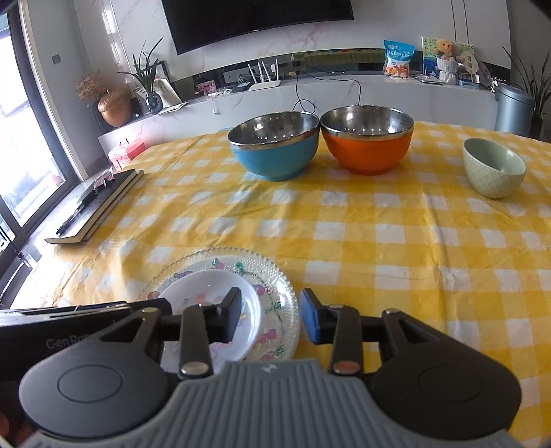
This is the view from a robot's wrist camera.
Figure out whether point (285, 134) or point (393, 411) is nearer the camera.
Point (393, 411)
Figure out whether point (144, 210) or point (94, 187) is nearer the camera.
Point (144, 210)
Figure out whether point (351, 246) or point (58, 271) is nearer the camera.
Point (351, 246)
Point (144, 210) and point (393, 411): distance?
About 42 cm
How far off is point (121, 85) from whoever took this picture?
About 177 cm
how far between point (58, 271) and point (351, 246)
About 44 cm
